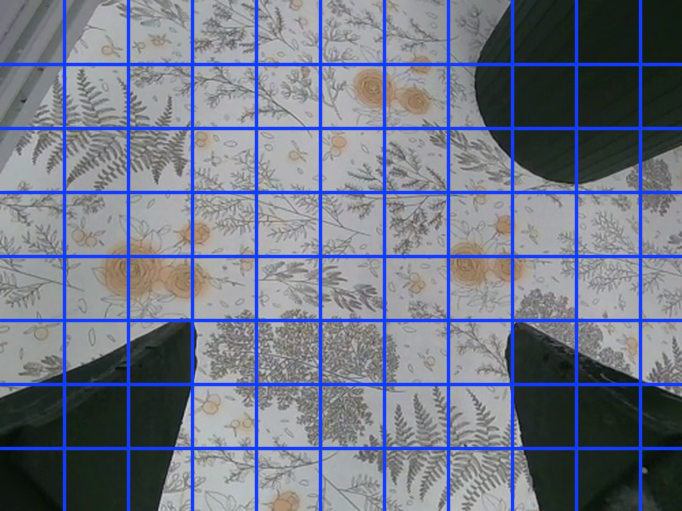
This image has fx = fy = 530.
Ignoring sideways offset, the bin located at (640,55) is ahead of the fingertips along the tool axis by 23.3 centimeters.
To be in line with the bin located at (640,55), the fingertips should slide 17.9 centimeters right.
